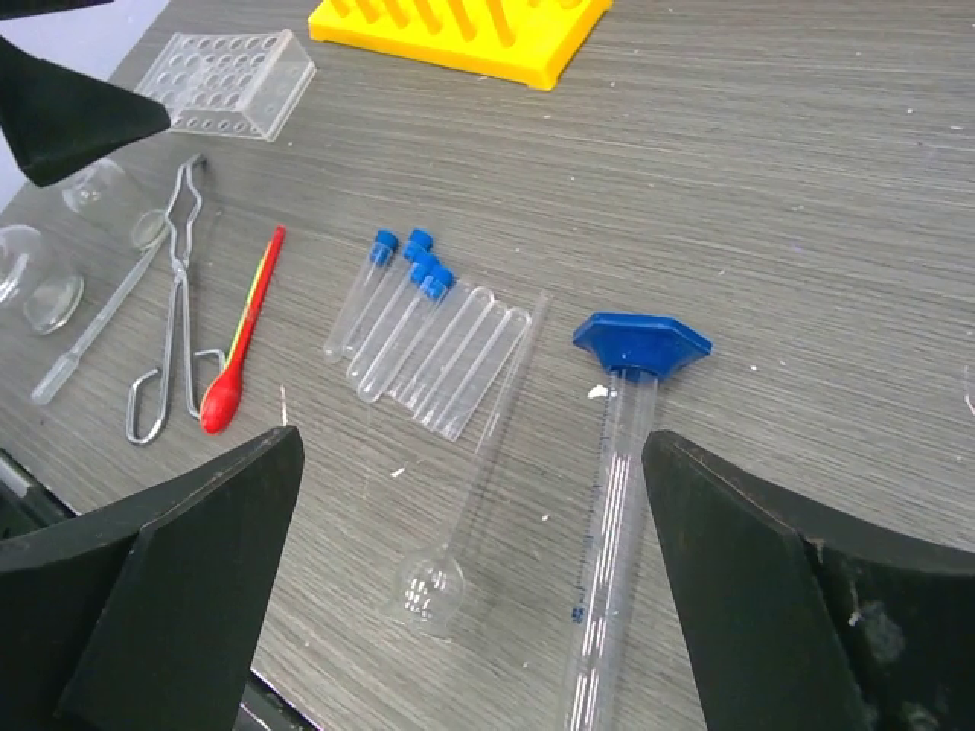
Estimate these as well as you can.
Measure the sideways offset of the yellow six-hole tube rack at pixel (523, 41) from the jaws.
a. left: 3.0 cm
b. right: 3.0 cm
b
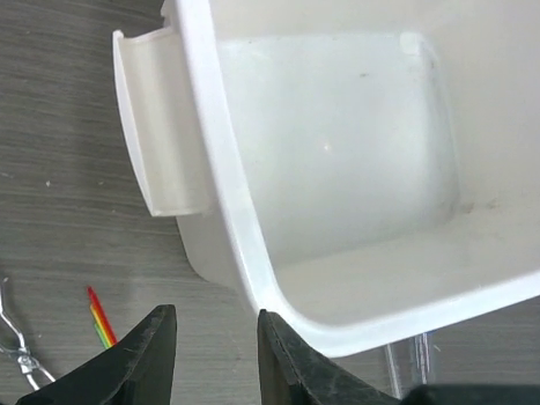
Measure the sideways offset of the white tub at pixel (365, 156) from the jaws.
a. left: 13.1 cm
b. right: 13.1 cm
b
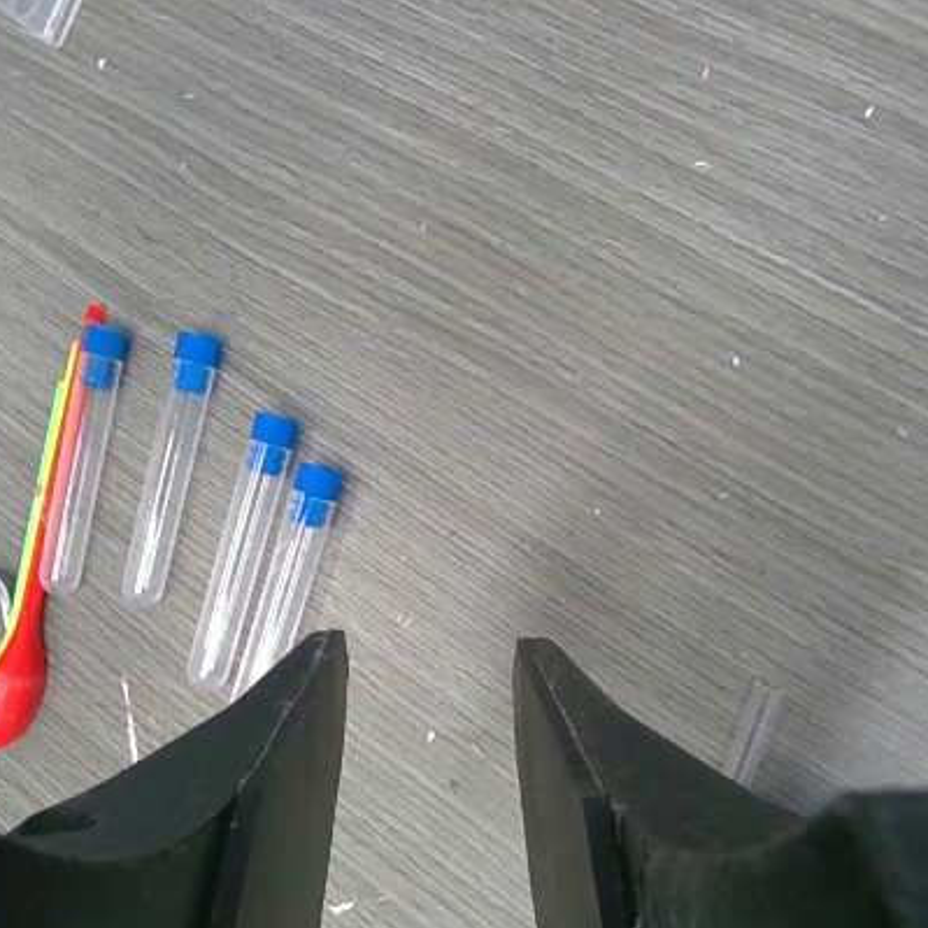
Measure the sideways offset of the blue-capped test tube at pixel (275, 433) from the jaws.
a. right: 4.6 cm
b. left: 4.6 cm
b
